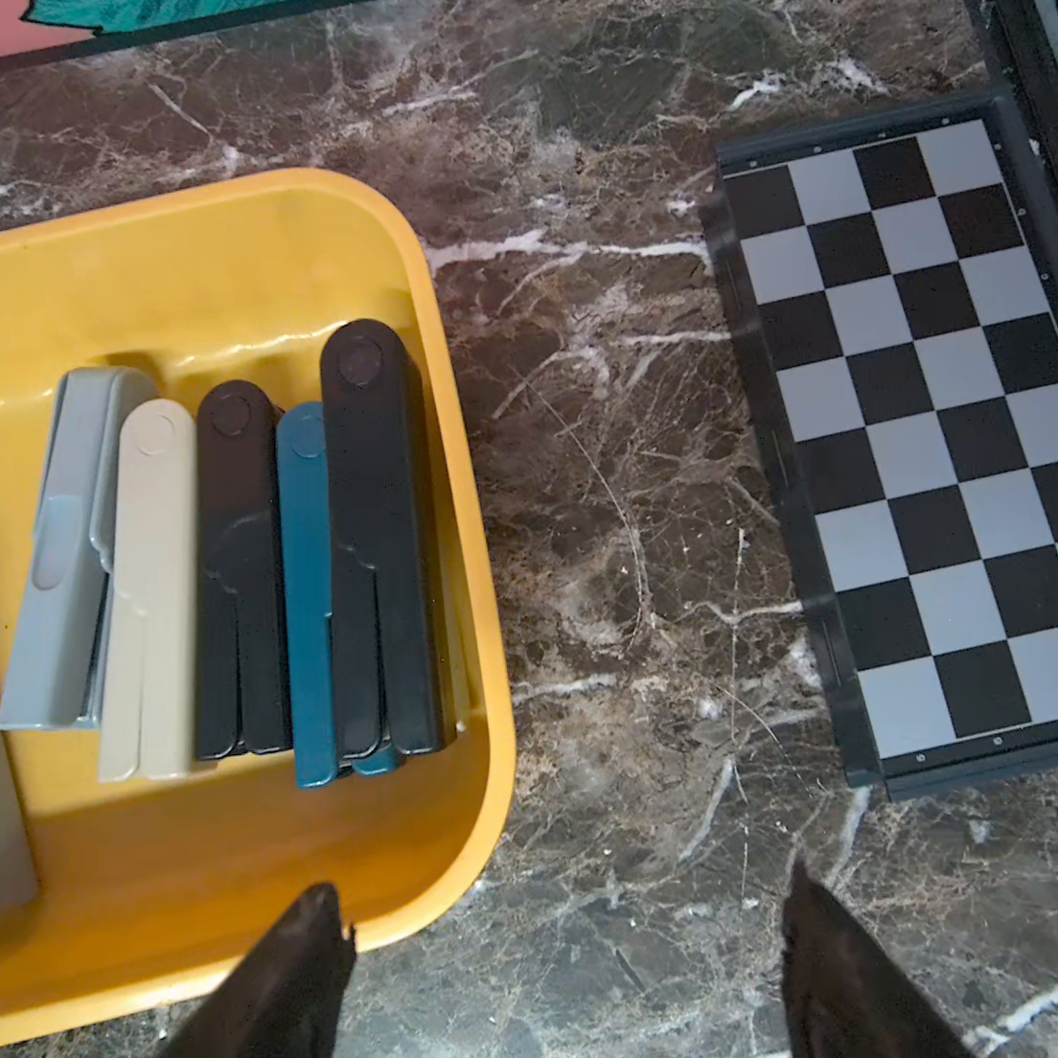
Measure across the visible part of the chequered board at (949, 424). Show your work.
Real size: about 22.4 cm
Endpoints: (866, 143), (1040, 726)
Apparent size = sqrt((1040 - 866)^2 + (726 - 143)^2) = 608 px
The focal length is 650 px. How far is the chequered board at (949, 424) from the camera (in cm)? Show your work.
Distance = focal length * real size / apparent size = 650 * 22.4 / 608 = 23.9 cm
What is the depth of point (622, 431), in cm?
29.1
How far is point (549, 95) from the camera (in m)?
0.32
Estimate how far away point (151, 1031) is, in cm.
25.3
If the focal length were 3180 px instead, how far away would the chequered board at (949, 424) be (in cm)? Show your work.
Distance = focal length * real size / apparent size = 3180 * 22.4 / 608 = 117.2 cm
